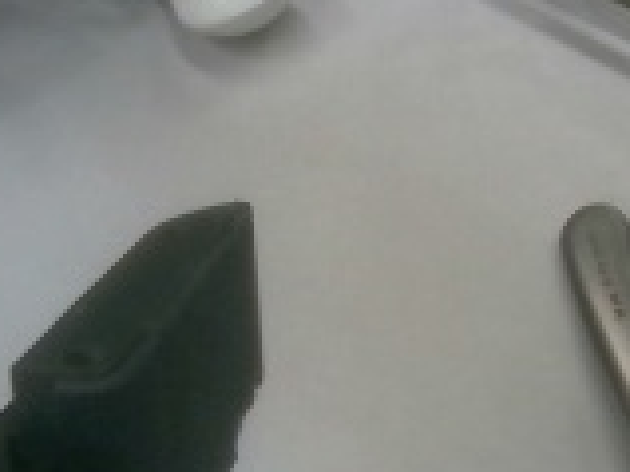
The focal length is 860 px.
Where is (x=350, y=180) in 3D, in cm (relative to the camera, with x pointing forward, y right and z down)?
(25.1, 1.1, -1.6)

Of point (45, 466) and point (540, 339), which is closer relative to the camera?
point (45, 466)

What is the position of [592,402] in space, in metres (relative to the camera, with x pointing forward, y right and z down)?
(0.189, 0.063, 0.038)

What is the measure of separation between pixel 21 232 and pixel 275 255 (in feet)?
0.265

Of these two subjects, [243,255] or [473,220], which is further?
[473,220]

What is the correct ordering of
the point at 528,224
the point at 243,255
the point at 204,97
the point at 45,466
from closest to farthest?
1. the point at 45,466
2. the point at 243,255
3. the point at 528,224
4. the point at 204,97

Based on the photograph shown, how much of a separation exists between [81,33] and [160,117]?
6.4cm

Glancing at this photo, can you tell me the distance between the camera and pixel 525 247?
22.1 centimetres

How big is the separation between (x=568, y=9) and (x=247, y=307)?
215 mm

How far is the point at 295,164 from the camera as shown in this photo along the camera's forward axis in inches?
10.31

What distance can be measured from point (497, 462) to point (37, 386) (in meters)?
0.137

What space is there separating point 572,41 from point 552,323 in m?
0.106

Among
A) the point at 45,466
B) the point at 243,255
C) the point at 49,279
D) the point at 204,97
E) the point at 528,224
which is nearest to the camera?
the point at 45,466

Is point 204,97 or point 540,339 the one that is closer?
point 540,339

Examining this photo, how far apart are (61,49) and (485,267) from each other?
0.618ft

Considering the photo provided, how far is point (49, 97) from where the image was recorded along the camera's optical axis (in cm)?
31.2

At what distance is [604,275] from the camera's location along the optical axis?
20.4 cm

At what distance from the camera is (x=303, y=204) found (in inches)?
9.88

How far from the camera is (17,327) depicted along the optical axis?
249mm

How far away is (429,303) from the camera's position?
0.218m

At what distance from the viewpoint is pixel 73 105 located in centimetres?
30.6

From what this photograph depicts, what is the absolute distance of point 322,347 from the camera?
8.59 inches

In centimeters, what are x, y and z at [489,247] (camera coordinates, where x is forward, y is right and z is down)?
(22.4, 4.6, 0.3)
